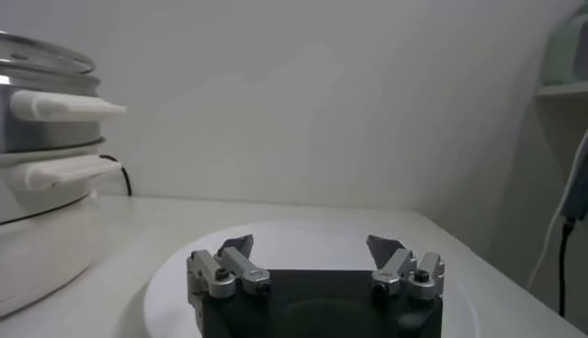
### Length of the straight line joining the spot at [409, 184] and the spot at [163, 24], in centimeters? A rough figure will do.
My estimate is 60 centimeters.

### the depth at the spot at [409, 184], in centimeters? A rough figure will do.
66 centimeters from the camera.

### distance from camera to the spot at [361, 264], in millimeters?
Close to 396 millimeters.

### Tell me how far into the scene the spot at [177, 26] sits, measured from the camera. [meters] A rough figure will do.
Roughly 0.60 meters from the viewpoint.

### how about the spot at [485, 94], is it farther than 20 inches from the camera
yep

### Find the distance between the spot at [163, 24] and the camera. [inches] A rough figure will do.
24 inches from the camera.

